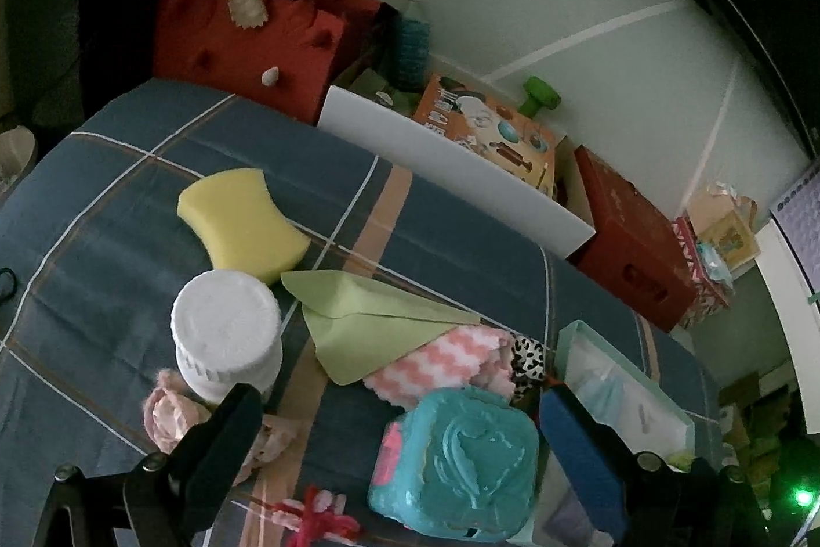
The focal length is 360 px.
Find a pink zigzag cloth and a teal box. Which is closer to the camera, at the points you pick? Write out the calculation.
Pink zigzag cloth: pixel (441, 363), depth ≈ 21.4 cm
Teal box: pixel (458, 470), depth ≈ 15.4 cm
Compare the depths: 15.4 < 21.4
Closer: teal box
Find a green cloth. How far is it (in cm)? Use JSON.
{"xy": [365, 325], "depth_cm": 23.5}
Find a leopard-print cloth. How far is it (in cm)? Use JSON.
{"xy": [527, 356], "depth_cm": 21.7}
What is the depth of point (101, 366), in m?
0.169
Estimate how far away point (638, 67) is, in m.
0.461
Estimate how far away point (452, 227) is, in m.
0.367
